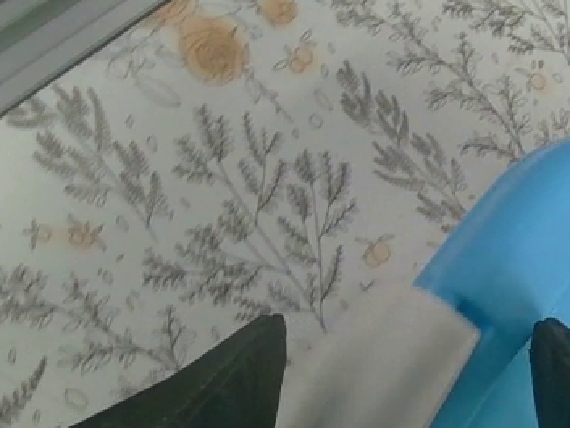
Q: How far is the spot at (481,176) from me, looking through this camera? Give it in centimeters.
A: 35.1 centimeters
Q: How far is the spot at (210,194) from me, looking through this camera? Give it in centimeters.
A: 32.3 centimeters
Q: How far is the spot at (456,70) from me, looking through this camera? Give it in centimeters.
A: 35.8 centimeters
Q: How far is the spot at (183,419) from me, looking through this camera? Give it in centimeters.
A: 9.3 centimeters
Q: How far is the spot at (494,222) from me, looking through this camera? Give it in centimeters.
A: 14.8 centimeters
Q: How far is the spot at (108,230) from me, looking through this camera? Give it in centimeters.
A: 31.2 centimeters
